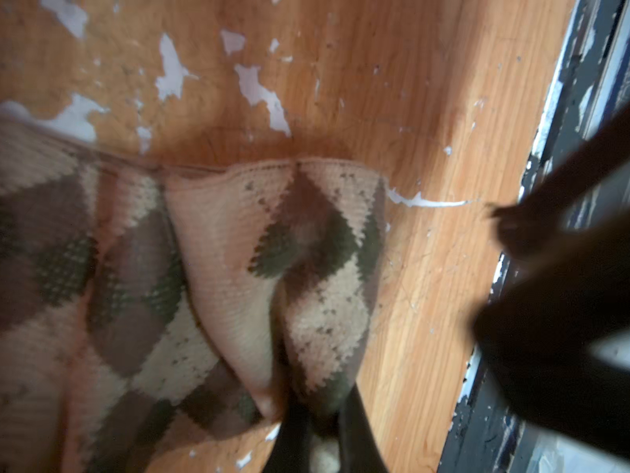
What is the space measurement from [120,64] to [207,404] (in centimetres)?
9.3

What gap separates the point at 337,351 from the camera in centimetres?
7.2

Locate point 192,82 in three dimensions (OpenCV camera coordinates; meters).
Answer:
(-0.033, -0.039, 0.071)

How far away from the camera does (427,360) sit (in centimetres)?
14.0

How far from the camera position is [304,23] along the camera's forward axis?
0.078m

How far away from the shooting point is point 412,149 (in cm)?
10.4

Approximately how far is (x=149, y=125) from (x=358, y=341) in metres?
0.078

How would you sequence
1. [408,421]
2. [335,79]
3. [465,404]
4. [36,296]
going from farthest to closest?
[465,404]
[408,421]
[335,79]
[36,296]

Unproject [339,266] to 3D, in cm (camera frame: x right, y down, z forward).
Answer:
(0.6, 0.7, 6.4)

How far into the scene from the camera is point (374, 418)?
0.440ft

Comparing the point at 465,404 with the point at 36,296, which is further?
the point at 465,404

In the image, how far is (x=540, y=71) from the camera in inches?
4.79

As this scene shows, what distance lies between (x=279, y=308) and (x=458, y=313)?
11.2 cm

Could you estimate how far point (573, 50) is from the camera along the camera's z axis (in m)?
0.133

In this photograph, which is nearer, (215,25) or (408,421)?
(215,25)

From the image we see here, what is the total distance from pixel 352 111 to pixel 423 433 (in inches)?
6.59

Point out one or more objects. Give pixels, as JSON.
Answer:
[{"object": "beige argyle sock", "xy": [223, 253]}]

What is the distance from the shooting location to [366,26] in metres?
0.085
